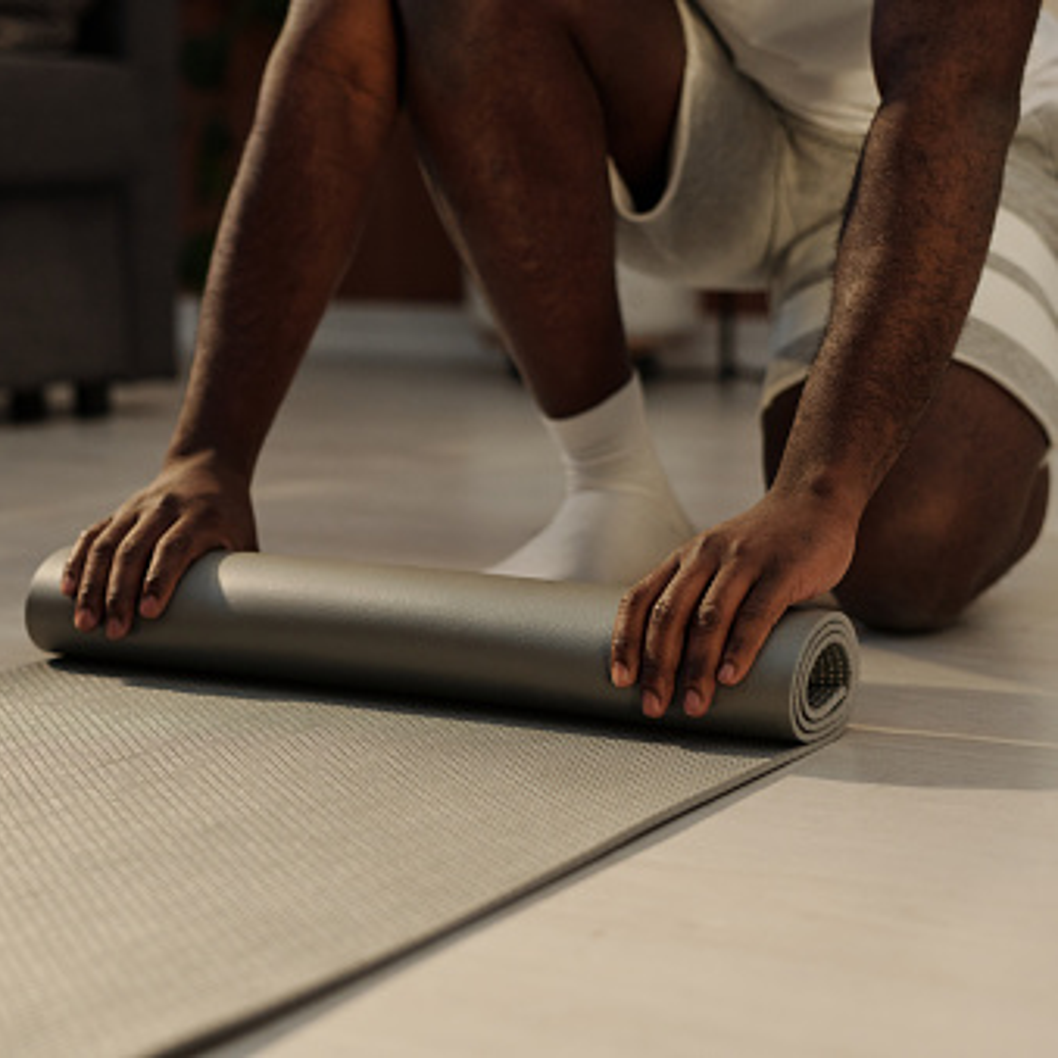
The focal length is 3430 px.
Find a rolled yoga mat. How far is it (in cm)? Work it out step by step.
Position in the image: (447, 641)
Opposite edges: (29, 597), (853, 678)
Apparent size = √((853 − 29)² + (678 − 597)²) = 828 px
Actual size ≈ 56.9 cm
Distance = focal length × actual size / apparent size = 3430 × 56.9 / 828 = 235.7 cm
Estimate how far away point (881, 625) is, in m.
2.720
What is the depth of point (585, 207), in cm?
269.9
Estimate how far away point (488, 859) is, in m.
2.051
